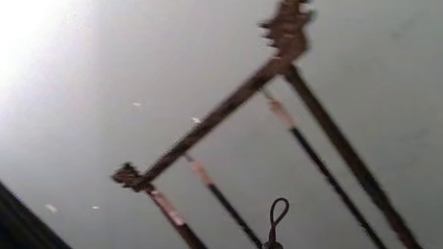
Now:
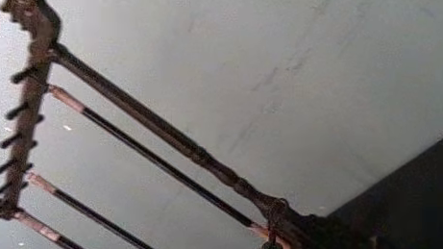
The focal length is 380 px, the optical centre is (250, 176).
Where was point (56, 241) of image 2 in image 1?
[178, 226]
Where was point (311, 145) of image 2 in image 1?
[433, 206]
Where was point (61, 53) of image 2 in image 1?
[295, 74]
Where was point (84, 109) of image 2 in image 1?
[292, 127]
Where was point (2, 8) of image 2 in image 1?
[263, 24]
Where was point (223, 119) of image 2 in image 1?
hidden
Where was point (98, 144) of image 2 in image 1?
[219, 143]
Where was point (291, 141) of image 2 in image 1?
[414, 196]
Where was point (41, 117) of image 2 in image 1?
[222, 116]
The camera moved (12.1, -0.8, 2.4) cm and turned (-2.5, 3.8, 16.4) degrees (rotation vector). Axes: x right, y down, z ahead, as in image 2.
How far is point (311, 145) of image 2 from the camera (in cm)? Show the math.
Same point in image 1: (433, 206)
Lens distortion: small
Corrected for the turn = (433, 206) rotated by (2.5, -3.8, -16.4) degrees = (402, 141)
Shift in x = 402 − 311 = 91 px
Pixels from centre = 402 − 250 = 152 px
Depth = (focal length × move right − pixels from centre × move ahead) ÷ shift = (380 × 12.1 − 152 × 2.4) ÷ 91 = (4598 − 364.8) ÷ 91 = 4233.2 ÷ 91 = 46.5 cm
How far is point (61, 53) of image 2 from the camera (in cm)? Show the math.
Same point in image 1: (295, 74)
Lens distortion: small
Corrected for the turn = (295, 74) rotated by (2.5, -3.8, -16.4) degrees = (237, 51)
Shift in x = 237 − 61 = 176 px
Pixels from centre = 237 − 250 = -13 px
Depth = (focal length × move right − pixels from centre × move ahead) ÷ shift = (380 × 12.1 − (-13) × 2.4) ÷ 176 = (4598 − (-31.2)) ÷ 176 = 4629.2 ÷ 176 = 26.3 cm
